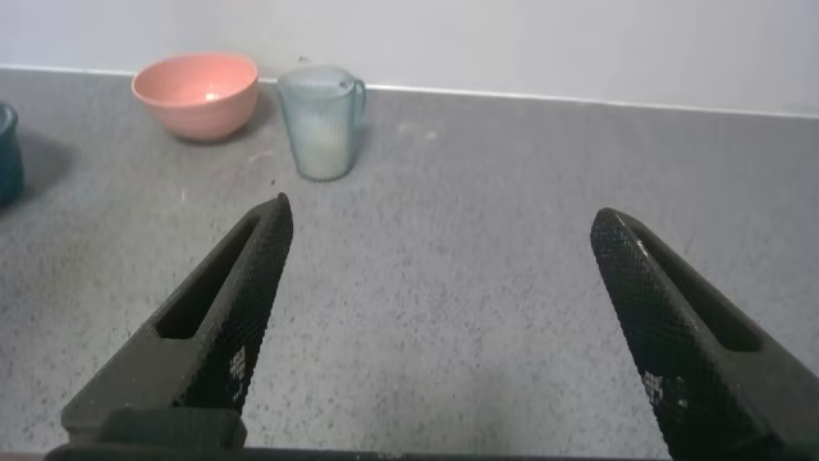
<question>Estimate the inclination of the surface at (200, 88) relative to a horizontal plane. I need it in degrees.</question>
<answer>54</answer>
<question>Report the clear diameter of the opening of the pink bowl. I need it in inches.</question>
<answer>5.4</answer>
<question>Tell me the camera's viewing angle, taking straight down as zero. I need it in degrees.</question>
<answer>45</answer>
